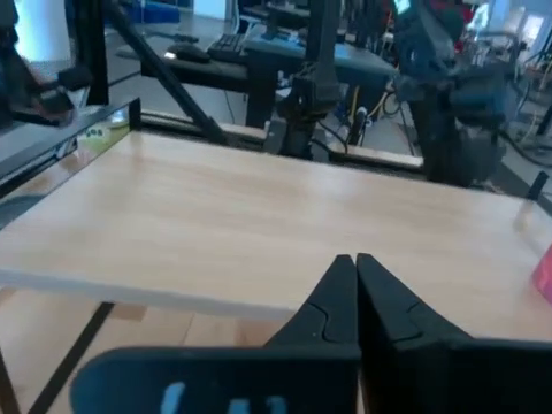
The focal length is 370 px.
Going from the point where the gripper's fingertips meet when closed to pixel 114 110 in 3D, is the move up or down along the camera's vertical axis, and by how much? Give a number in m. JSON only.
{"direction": "up", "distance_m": 0.097}

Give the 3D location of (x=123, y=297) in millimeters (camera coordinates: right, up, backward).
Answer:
(-76, -45, -194)

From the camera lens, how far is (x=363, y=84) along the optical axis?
1.15 metres

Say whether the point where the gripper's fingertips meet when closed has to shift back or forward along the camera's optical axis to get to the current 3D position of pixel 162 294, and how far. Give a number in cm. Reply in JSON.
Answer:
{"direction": "forward", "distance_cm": 8.5}

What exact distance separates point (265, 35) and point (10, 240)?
1124 millimetres

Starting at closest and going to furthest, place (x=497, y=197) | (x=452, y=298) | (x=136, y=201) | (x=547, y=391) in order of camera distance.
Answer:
(x=547, y=391) < (x=452, y=298) < (x=136, y=201) < (x=497, y=197)

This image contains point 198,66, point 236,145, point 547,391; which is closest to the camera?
point 547,391

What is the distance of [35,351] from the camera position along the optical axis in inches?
12.50

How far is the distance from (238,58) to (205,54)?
9.8 centimetres

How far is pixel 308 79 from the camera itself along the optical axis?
0.61m

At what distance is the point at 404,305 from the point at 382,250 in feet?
0.59

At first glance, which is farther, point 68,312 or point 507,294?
point 68,312

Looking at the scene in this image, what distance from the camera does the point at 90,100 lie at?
2.250 ft

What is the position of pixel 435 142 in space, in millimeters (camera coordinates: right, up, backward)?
(225, 92, -506)

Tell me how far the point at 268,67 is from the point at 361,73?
29.3 centimetres

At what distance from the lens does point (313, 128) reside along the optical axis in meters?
0.69

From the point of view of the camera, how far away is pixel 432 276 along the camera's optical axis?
0.22 m

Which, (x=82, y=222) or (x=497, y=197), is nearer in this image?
(x=82, y=222)

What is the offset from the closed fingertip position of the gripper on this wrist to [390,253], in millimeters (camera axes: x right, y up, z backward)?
(55, -12, -133)

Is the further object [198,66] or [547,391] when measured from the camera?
[198,66]

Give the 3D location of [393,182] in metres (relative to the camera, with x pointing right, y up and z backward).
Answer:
(0.112, 0.023, -0.346)

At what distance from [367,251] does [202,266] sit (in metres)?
0.10

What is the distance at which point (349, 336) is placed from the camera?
0.200 ft

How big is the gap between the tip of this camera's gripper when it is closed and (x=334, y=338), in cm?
5.0

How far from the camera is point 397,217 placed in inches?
11.15

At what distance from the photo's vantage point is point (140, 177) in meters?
0.29

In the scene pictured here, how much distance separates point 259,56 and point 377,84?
1.224 feet
